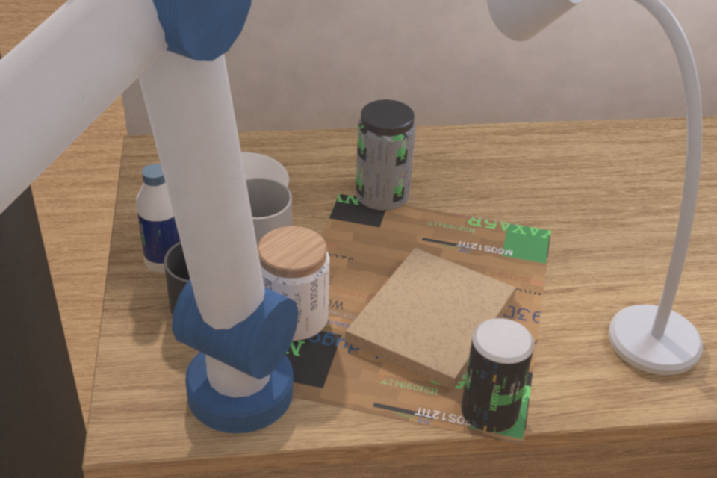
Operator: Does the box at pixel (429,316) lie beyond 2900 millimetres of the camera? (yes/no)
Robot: No.
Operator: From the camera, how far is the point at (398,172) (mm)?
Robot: Approx. 1327 millimetres.
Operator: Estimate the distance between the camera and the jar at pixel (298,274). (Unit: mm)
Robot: Approx. 1095 millimetres.
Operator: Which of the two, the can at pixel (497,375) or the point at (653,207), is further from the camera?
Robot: The point at (653,207).
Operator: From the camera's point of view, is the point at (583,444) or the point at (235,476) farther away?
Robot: The point at (235,476).
